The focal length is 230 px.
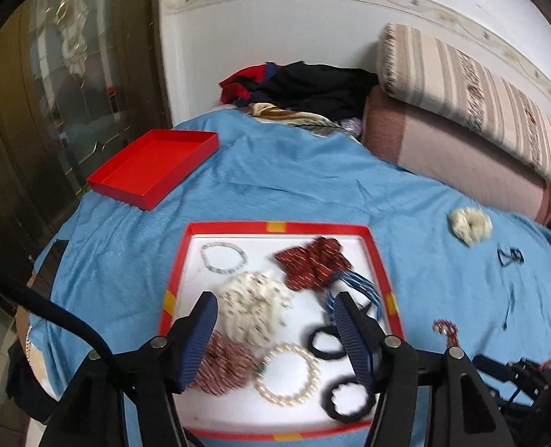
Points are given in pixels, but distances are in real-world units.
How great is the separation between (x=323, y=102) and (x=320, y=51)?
0.860ft

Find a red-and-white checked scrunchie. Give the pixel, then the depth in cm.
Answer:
(226, 368), 17.3 cm

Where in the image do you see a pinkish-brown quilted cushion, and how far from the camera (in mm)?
[447, 154], 480 mm

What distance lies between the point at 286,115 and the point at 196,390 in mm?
622

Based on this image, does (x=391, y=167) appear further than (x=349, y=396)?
Yes

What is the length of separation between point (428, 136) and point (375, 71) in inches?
12.92

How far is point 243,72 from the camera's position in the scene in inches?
28.01

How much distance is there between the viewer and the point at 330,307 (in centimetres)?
24.8

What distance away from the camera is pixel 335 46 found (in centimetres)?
60.9

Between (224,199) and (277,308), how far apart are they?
0.23 meters

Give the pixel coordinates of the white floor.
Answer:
(261,253)

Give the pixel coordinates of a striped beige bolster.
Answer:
[470,94]

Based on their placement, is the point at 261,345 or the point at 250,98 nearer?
the point at 261,345

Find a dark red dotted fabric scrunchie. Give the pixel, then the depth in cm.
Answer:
(312,265), 26.6 cm

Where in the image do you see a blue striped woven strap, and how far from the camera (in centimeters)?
[359, 286], 21.6 centimeters

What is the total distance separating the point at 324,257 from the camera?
27.7 centimetres

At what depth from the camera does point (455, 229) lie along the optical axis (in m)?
0.36

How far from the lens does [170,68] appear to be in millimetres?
781

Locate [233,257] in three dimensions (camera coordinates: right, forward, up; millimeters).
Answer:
(-56, 301, -45)

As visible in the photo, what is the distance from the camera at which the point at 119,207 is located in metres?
0.36

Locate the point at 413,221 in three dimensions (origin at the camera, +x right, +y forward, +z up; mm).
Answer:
(261, 382, 7)

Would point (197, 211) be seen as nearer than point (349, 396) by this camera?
No

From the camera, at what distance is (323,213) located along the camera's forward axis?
1.237ft
